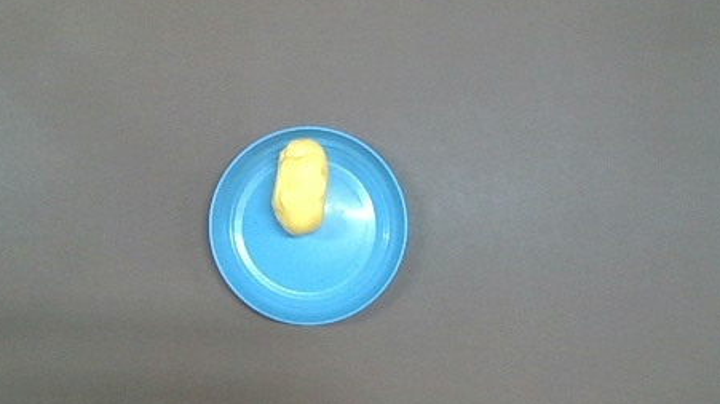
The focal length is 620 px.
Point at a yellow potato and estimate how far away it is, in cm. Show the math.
Position in the image: (302, 178)
Endpoints: (294, 234), (305, 139)
Span in pixels = √((305 − 294)² + (234 − 139)²) = 96 px
True span ≈ 9.1 cm
Depth = focal length × true span / span in pixels = 620 × 9.1 / 96 = 58.8 cm
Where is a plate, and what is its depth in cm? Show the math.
Position in the image: (312, 280)
Endpoints: (308, 126), (308, 324)
Span in pixels = 324 − 126 = 198 px
True span ≈ 19.8 cm
Depth = focal length × true span / span in pixels = 620 × 19.8 / 198 = 62.0 cm
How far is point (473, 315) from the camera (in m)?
0.64
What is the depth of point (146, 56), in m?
0.64
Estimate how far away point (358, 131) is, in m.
0.64
